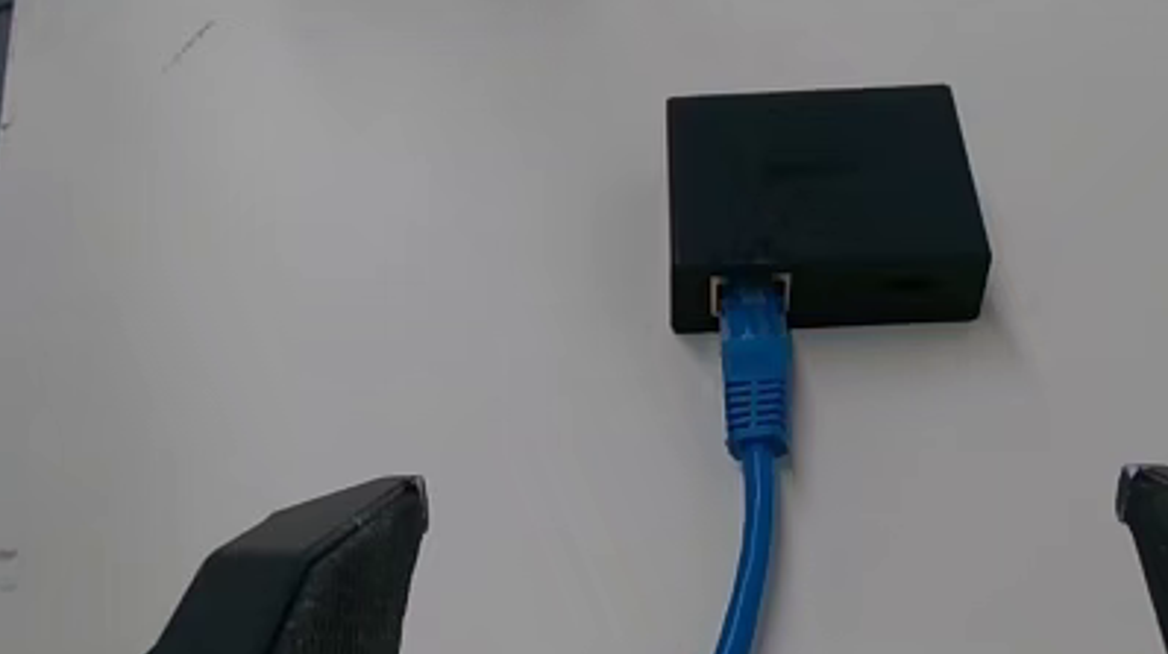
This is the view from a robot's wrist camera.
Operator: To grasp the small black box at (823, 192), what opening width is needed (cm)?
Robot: 5.1cm
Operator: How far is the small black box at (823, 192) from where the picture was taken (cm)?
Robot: Maybe 19.7cm.
